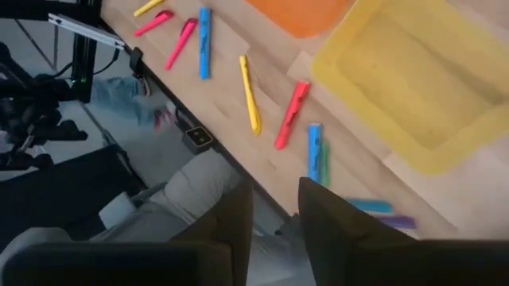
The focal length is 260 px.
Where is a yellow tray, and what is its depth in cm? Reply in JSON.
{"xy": [409, 62], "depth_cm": 30.8}
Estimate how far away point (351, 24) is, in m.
0.33
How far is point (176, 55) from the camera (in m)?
0.52
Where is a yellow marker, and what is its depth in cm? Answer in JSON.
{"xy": [251, 106], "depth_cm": 44.6}
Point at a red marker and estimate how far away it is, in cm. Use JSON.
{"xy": [303, 86], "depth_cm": 37.5}
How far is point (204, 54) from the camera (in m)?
0.46
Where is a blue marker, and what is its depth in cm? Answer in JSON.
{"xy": [203, 31], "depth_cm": 44.8}
